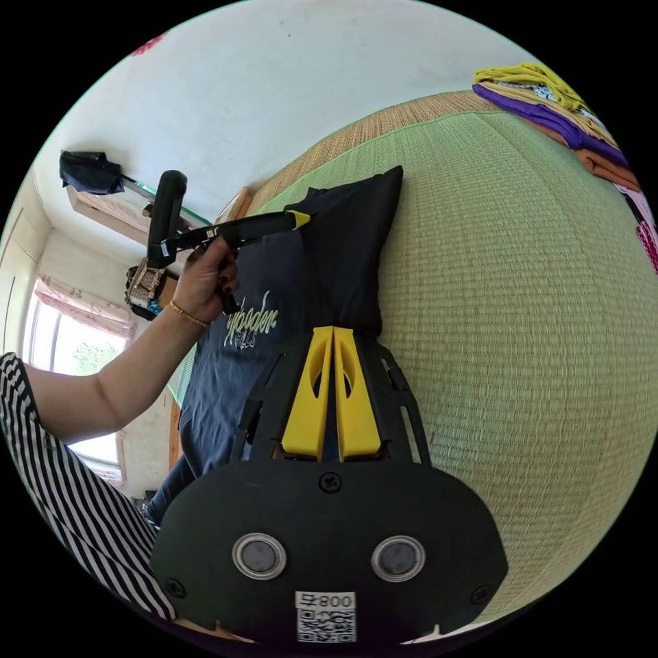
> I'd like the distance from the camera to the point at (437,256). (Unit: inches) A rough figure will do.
approximately 7 inches
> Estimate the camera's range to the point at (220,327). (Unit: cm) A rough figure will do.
approximately 46 centimetres
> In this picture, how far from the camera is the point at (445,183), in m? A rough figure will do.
approximately 0.18 metres
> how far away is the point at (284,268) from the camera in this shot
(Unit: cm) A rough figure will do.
approximately 33 centimetres
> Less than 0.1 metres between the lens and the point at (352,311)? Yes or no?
no
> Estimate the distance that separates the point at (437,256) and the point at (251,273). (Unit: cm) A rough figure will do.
approximately 40 centimetres
